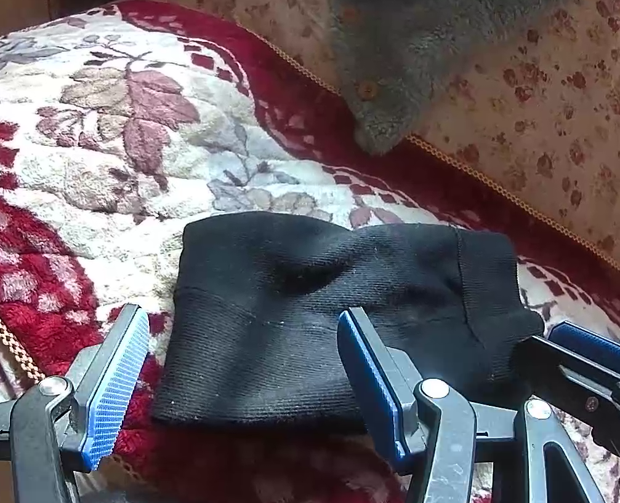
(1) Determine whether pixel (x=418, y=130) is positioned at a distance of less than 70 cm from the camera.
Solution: Yes
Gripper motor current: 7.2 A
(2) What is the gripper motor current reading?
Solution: The gripper motor current is 7.2 A.
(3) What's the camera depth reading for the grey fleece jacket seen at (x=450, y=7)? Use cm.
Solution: About 41.4 cm from the camera.
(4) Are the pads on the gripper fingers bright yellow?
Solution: No, they're blue.
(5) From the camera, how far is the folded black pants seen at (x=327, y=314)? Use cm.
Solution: That's 23.0 cm.
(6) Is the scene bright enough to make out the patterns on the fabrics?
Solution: Yes, it's well lit.
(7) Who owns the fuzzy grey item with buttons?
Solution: Can't tell from the photo.
